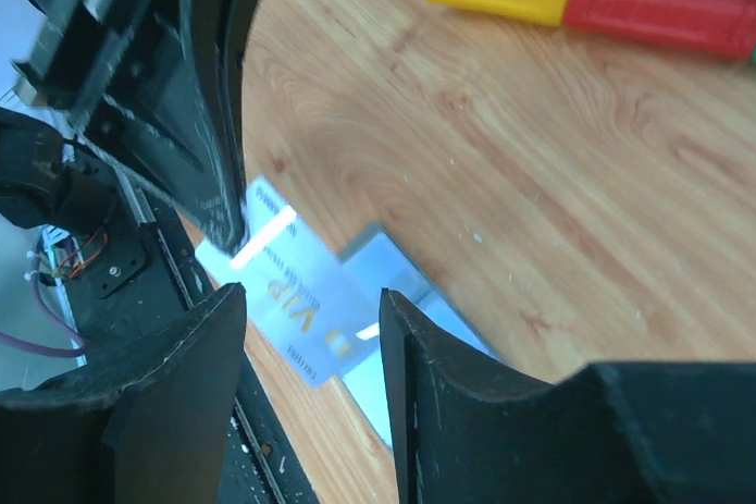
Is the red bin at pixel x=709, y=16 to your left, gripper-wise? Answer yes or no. no
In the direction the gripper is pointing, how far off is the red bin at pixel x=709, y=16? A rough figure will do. The red bin at pixel x=709, y=16: 23 centimetres.
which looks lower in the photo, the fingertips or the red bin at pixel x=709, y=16 In the photo, the fingertips appear lower than the red bin at pixel x=709, y=16.
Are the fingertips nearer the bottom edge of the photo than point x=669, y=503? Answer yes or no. No.
